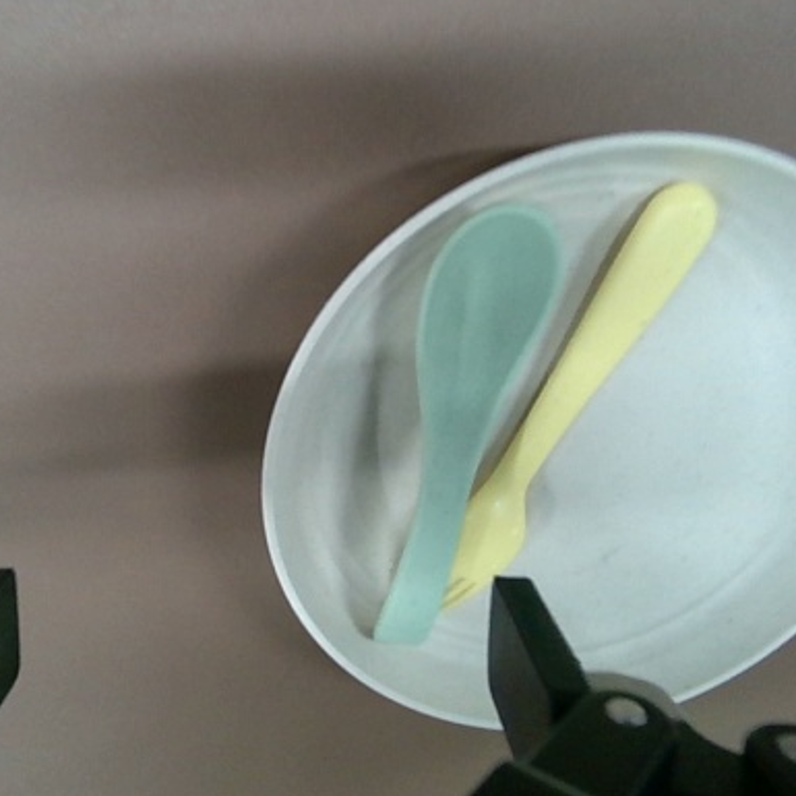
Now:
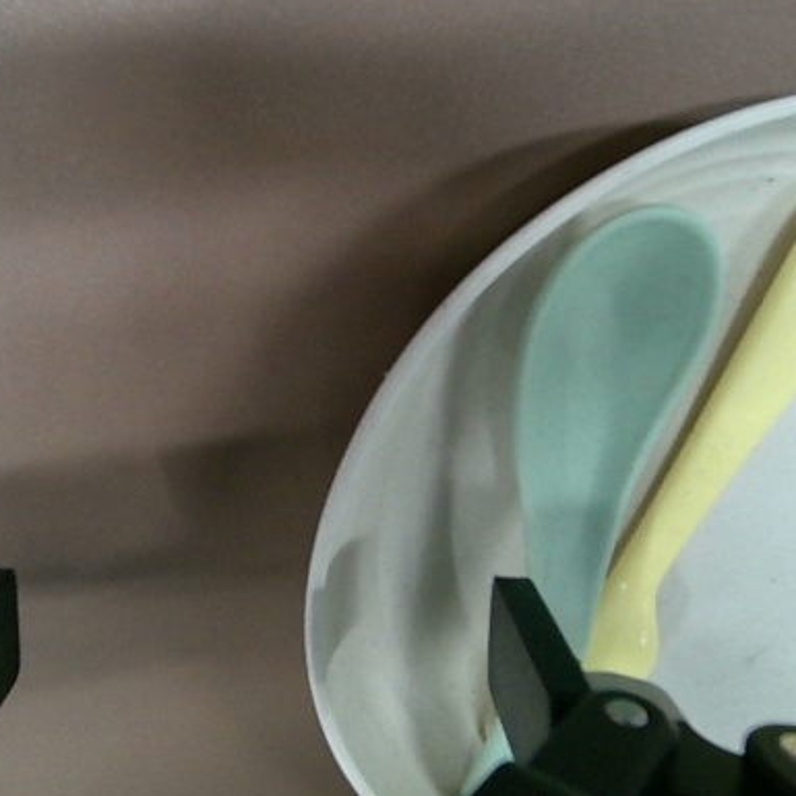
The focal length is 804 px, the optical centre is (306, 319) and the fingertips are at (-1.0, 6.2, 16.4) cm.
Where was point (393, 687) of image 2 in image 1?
[328, 545]
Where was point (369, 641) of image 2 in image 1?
[311, 507]
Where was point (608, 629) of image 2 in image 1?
[485, 517]
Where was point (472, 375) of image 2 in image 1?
[393, 316]
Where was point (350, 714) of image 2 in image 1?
[293, 556]
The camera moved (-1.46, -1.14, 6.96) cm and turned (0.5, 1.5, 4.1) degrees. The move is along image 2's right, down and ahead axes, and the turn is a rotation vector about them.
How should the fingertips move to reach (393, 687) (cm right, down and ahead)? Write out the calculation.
Same point in image 1: (328, 545)
Lens distortion: small
Without the rotation = (328, 545) rotated by (-0.5, -1.5, -4.1) degrees = (323, 551)
Disparity in y = 551 - 687 = -136 px
Pixels from centre = 551 - 319 = 232 px
Depth = (focal length · move down - pixels from centre · move ahead) / disparity = (804 · (-1.14) - 232 · 6.96) / (-136) = (-916.56 - 1614.72) / (-136) = -2531.28 / (-136) = 18.6 cm
Right of the camera = (x - centre x) · depth / focal length = (393 - 306) · 18.6 / 804 = 2.0 cm
Down from the camera = (y - centre y) · depth / focal length = (687 - 319) · 18.6 / 804 = 8.5 cm
From the fingertips = (right, down, depth) - fingertips = (2.0, 8.5, 18.6) - (-1.0, 6.2, 16.4) = (3.0, 2.3, 2.2) cm
Would closing now pinch that exact spot? no
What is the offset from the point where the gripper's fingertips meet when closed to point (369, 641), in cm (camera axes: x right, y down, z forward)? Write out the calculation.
Same point in image 1: (311, 507)
Lens distortion: small
Without the rotation = (311, 507) rotated by (-0.5, -1.5, -4.1) degrees = (304, 514)
Disparity in y = 514 - 641 = -127 px
Pixels from centre = 514 - 319 = 195 px
Depth = (focal length · move down - pixels from centre · move ahead) / disparity = (804 · (-1.14) - 195 · 6.96) / (-127) = (-916.56 - 1357.2) / (-127) = -2273.76 / (-127) = 17.9 cm
Right of the camera = (x - centre x) · depth / focal length = (369 - 306) · 17.9 / 804 = 1.4 cm
Down from the camera = (y - centre y) · depth / focal length = (641 - 319) · 17.9 / 804 = 7.2 cm
From the fingertips = (right, down, depth) - fingertips = (1.4, 7.2, 17.9) - (-1.0, 6.2, 16.4) = (2.4, 1.0, 1.5) cm
Would closing now pinch that exact spot? maybe
